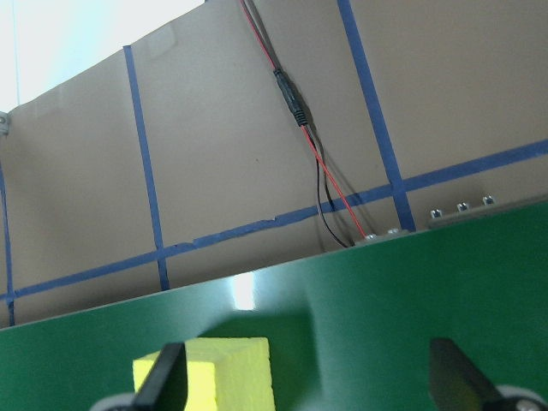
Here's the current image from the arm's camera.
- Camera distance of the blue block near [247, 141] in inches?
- This image doesn't seem to have a blue block in it.
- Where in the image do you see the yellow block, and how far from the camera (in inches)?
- [210, 376], 8.3 inches
